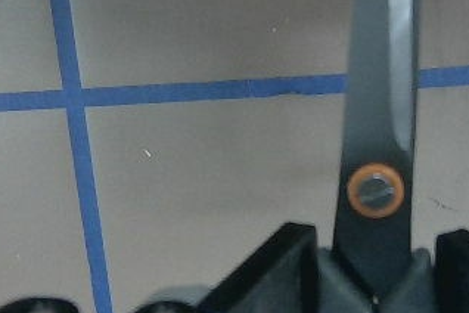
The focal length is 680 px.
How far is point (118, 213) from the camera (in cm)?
34.8
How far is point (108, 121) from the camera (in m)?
0.342
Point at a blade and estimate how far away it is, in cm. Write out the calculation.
Location: (370, 241)
Endpoints: (355, 9), (417, 12)
Apparent size = √((417 - 355)² + (12 - 9)²) = 62 px
Actual size ≈ 1.4 cm
Depth = focal length × actual size / apparent size = 680 × 1.4 / 62 = 15.4 cm
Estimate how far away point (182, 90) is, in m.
0.338
